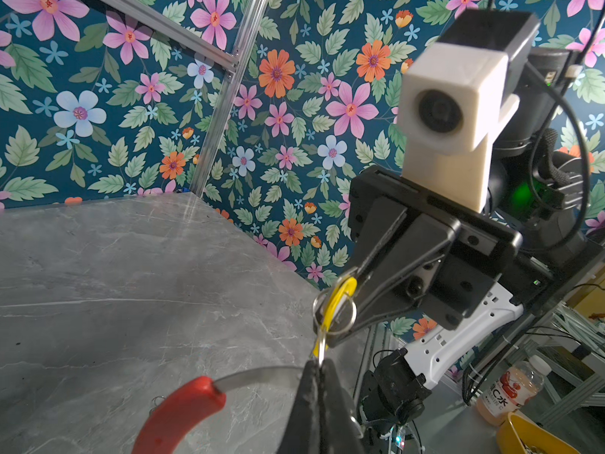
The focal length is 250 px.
Please tell me how long the bottle near (518, 385) is. In mm, please.

196 mm

What depth would a depth sensor at the camera report for the yellow tray near (544, 439) (mm)?

617 mm

